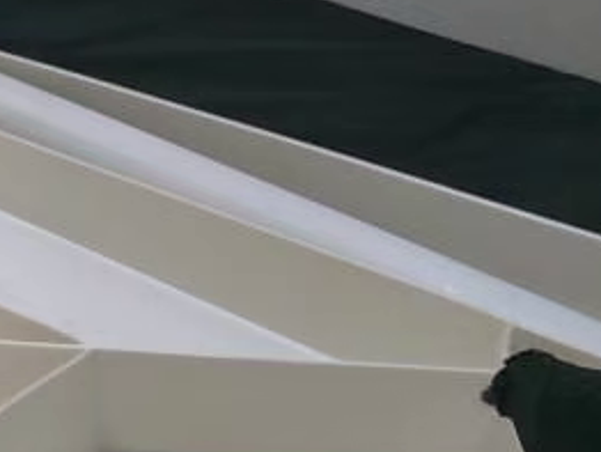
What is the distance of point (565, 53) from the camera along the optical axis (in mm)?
526

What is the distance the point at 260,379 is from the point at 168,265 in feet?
0.279

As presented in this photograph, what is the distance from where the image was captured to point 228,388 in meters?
0.226

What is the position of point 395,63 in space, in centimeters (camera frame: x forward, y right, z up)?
(51.0, 4.8, 8.5)

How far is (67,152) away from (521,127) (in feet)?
0.711

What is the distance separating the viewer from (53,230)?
1.061ft

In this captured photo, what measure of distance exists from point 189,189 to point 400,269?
77 millimetres

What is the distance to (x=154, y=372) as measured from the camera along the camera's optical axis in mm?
225

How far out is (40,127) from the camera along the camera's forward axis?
13.34 inches

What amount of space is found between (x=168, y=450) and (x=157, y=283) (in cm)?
7.8

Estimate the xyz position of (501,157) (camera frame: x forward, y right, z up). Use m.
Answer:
(0.419, 0.084, 0.029)

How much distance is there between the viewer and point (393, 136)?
0.431m

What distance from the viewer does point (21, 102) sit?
348 millimetres

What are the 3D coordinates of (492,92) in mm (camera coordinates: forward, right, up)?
(481, 92, 64)

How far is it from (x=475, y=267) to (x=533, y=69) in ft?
0.782

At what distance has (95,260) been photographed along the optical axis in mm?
312

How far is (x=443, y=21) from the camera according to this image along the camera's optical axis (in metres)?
0.565
